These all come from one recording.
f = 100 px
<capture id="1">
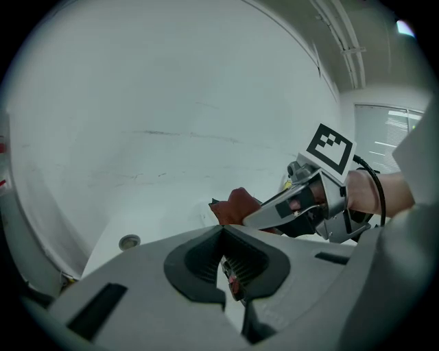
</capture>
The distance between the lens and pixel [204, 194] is 0.39 m.
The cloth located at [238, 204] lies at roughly 0.17 m from the camera.
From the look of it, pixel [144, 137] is 0.26 m from the camera.
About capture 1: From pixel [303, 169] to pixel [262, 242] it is 0.12 m.
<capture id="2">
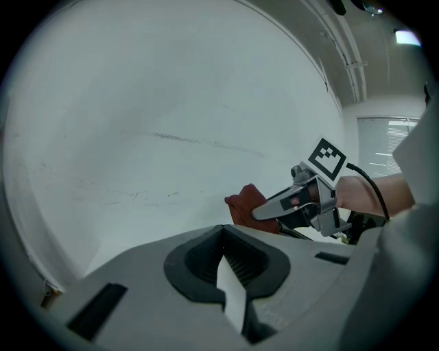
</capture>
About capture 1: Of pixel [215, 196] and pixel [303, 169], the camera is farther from pixel [215, 196].
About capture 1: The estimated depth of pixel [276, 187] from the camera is 0.57 m.
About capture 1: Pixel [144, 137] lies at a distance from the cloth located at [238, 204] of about 0.32 m.
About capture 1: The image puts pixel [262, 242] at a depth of 0.07 m.
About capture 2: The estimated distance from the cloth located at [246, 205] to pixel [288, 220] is 0.09 m.
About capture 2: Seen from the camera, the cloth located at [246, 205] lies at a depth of 0.19 m.
